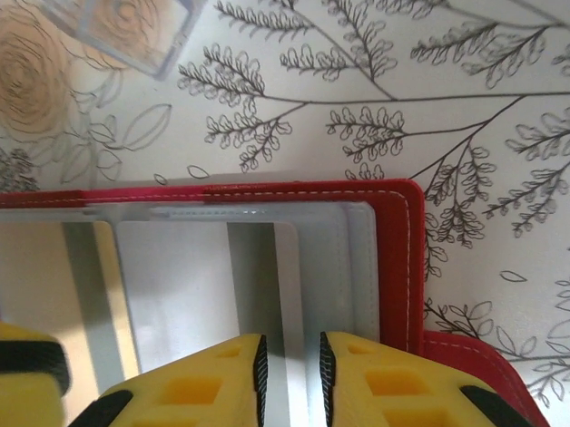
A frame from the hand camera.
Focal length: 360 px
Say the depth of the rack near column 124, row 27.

I'd say 99mm.

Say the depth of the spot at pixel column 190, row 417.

I'd say 58mm.

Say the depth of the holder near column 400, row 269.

I'd say 87mm.

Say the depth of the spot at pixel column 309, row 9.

I'd say 85mm.

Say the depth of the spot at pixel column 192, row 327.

I'd say 104mm.

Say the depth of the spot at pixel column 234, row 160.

I'd say 99mm.

